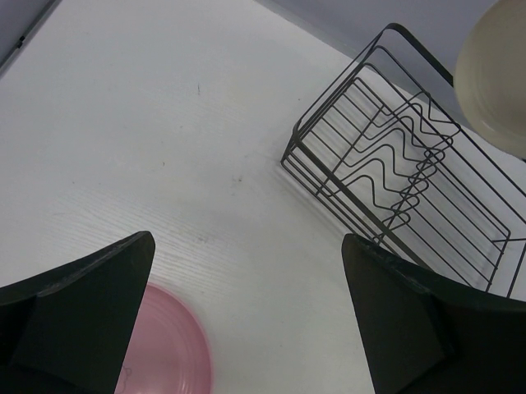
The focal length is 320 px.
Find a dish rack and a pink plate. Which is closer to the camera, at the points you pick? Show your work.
Dish rack: at (408, 180), depth ≈ 48.7 cm
Pink plate: at (167, 360), depth ≈ 32.9 cm
Depths: 32.9 < 48.7
Closer to the camera: pink plate
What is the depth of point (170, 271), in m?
0.355
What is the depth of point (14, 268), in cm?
30.8
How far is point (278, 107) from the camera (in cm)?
45.3
